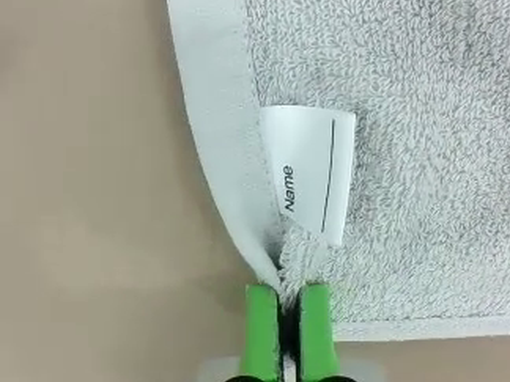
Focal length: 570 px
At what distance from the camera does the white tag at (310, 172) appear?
145 mm
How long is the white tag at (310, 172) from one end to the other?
32 mm
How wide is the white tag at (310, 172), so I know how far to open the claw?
20 mm
